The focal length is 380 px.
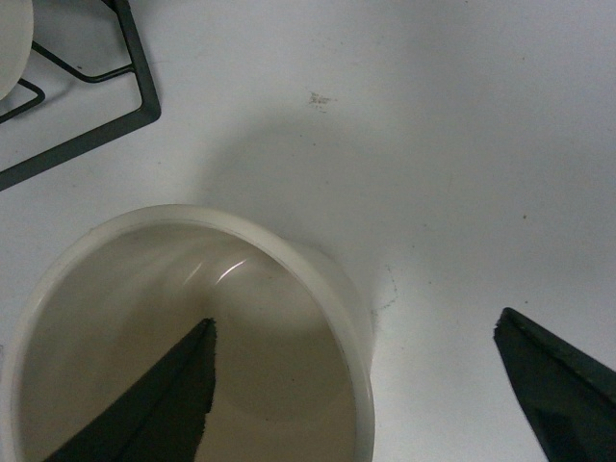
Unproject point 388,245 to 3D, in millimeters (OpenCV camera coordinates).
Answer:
(34, 4, 166)

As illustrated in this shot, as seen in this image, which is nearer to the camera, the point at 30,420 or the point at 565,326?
the point at 30,420

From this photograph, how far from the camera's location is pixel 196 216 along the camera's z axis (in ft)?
0.311

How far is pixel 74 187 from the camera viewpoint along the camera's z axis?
20.0cm

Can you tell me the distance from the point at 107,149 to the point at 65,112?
30mm

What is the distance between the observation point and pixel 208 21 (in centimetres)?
18.9

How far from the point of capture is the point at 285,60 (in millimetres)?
180

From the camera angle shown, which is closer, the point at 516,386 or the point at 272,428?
the point at 516,386

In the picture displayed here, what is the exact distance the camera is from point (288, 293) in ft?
0.569

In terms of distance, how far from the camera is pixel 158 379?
2.98 inches

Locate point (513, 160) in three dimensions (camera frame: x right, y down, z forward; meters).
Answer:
(0.085, -0.031, 0.157)

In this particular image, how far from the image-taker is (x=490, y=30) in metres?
0.162

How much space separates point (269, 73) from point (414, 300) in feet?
0.406

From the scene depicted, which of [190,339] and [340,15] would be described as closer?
[190,339]

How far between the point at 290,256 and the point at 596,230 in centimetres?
13.3

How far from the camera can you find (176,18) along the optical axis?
19.2 cm

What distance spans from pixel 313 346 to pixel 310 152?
0.286ft
